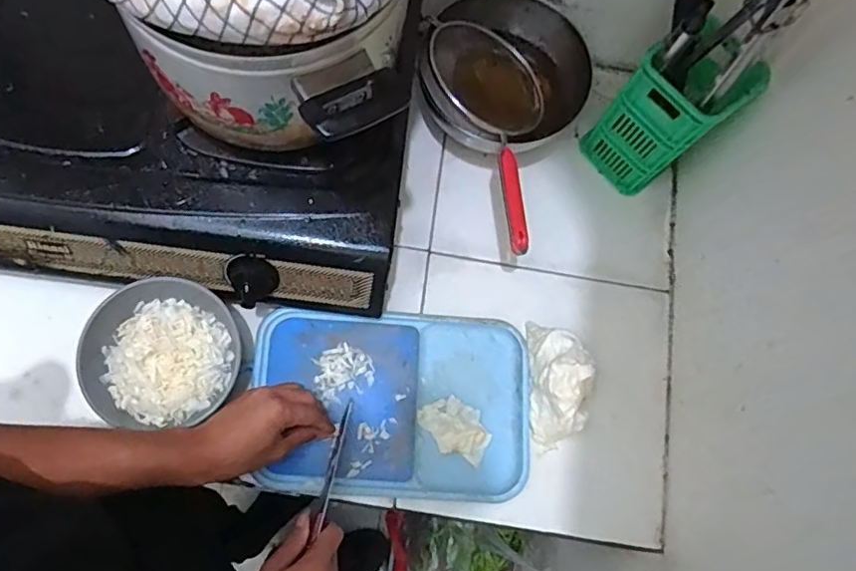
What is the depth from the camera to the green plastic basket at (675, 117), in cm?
64.2
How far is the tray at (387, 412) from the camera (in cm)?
63.0
